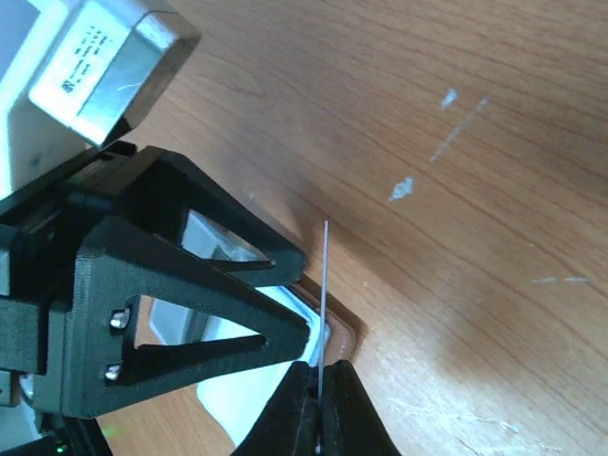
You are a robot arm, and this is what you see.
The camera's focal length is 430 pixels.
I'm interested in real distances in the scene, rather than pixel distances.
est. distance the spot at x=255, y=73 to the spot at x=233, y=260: 0.102 m
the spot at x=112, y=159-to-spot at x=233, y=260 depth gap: 0.056 m
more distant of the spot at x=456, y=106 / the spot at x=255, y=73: the spot at x=255, y=73
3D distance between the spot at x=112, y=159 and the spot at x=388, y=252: 0.118 m
